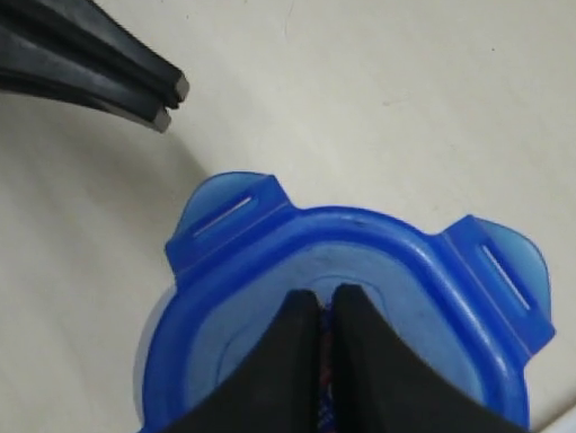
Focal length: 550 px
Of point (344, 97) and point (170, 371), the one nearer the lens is point (170, 371).
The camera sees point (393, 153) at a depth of 319 mm.
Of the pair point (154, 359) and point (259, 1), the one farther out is point (259, 1).
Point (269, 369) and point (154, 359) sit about 61 mm from each other.
